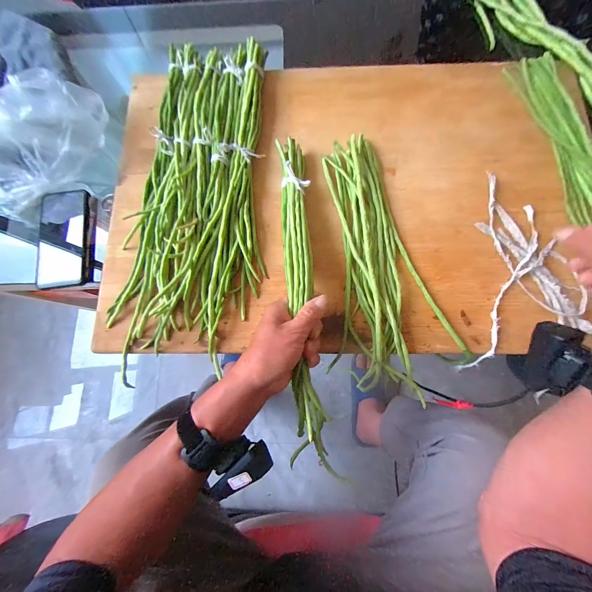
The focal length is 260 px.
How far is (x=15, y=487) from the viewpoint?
3.018ft

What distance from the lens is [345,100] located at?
0.434 metres

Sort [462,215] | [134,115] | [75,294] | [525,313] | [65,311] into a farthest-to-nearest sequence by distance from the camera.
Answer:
1. [65,311]
2. [75,294]
3. [134,115]
4. [462,215]
5. [525,313]

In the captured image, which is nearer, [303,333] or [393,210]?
[303,333]

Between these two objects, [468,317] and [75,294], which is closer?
[468,317]

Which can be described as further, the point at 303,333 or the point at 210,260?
the point at 210,260

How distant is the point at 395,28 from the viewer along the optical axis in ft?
2.315

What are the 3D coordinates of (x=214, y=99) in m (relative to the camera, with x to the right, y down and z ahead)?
(-0.135, -0.326, 0.428)

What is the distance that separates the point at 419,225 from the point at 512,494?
340mm

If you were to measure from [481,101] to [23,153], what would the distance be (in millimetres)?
754

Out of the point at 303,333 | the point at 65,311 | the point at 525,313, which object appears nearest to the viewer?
the point at 303,333

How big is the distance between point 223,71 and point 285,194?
0.256 metres

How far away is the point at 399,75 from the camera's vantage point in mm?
442

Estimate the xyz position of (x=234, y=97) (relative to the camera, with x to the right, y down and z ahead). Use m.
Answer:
(-0.102, -0.330, 0.430)

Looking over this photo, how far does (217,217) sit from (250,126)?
16.7 centimetres

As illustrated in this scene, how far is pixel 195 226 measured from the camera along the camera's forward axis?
15.34 inches

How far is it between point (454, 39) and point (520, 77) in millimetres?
366

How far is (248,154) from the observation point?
409 mm

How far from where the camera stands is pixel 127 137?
43.9cm

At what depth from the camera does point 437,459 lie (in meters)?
0.350

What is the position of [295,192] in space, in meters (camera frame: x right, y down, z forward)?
(-0.001, -0.153, 0.384)

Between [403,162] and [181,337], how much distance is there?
443mm

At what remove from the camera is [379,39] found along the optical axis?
0.738 metres
